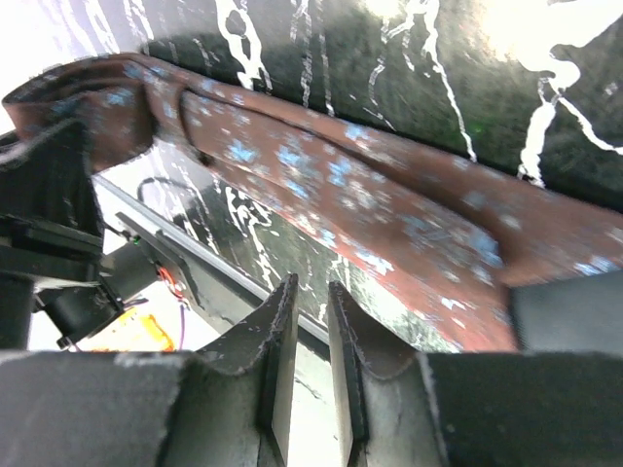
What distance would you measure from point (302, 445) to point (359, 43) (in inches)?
18.61

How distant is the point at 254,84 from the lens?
17.6cm

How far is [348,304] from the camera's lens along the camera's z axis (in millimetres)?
115

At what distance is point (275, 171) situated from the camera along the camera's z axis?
0.174m

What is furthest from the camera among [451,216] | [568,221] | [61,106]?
[61,106]

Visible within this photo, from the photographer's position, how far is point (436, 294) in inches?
5.63

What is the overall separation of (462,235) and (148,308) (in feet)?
2.713

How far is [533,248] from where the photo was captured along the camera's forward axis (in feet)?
0.365

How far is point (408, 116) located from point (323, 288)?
0.423 ft

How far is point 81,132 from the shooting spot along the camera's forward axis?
0.221 metres

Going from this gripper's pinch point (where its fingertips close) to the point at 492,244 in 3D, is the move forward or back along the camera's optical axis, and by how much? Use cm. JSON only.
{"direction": "back", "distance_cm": 3.1}

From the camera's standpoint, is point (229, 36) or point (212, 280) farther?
point (212, 280)

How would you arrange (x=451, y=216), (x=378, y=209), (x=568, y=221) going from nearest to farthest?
1. (x=568, y=221)
2. (x=451, y=216)
3. (x=378, y=209)

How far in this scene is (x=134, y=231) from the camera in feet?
1.629

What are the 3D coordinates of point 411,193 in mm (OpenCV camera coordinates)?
(33, -15, 131)

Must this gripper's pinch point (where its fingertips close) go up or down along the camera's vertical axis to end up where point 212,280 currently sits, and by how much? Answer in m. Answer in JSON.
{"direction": "down", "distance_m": 0.024}

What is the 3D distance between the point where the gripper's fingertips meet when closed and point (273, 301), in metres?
0.033

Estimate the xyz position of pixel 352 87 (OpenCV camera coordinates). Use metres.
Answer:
(0.014, -0.054, 0.137)

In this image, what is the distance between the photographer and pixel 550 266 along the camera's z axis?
111 mm

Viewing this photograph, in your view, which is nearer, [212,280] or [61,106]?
[61,106]

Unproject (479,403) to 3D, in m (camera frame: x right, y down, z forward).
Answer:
(0.014, 0.014, 0.033)

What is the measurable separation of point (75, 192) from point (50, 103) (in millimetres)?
53

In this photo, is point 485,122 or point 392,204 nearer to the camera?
point 485,122

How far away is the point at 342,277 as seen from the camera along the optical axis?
210mm

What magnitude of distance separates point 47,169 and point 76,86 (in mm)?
73

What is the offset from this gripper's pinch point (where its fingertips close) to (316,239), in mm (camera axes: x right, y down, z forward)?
(3, -18, 41)

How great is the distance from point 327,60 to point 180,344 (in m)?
0.771
